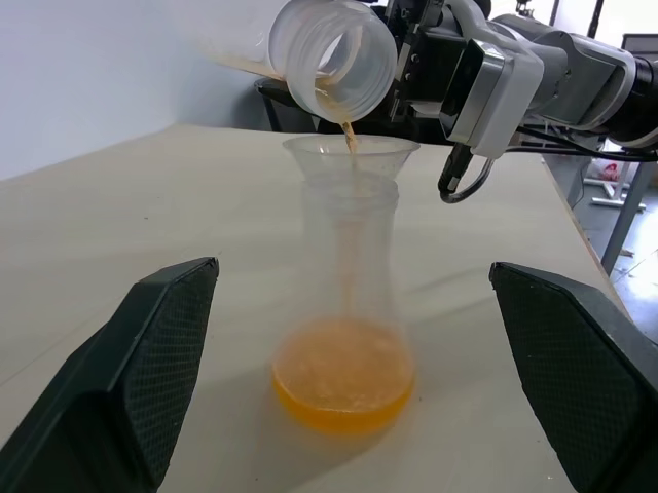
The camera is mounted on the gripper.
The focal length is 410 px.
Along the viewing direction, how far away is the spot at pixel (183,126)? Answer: 82.8 cm
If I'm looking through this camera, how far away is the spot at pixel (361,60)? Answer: 18.9 cm
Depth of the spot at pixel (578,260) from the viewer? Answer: 37.1 cm
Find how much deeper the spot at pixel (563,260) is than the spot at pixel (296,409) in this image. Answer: 15.9 cm
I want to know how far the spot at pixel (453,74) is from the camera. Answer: 19.1 cm
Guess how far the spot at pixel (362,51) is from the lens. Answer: 18.6 cm
